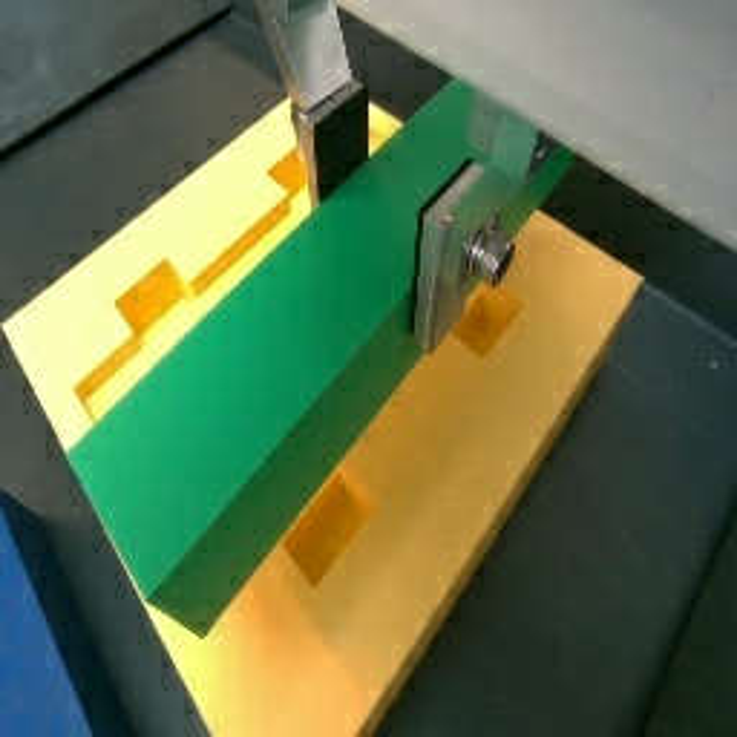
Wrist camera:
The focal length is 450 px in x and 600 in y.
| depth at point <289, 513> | 135mm. |
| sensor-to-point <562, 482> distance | 228mm. |
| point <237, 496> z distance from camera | 111mm. |
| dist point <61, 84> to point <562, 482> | 482mm. |
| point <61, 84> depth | 408mm. |
